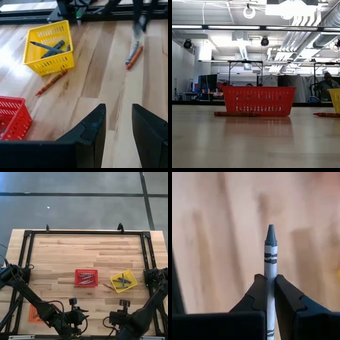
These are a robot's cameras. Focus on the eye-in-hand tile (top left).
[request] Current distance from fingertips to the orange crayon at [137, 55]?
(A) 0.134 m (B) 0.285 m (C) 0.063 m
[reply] B
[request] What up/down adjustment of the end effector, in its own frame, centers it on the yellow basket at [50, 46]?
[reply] up 0.014 m
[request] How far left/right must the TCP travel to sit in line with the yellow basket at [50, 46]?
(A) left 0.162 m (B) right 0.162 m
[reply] A
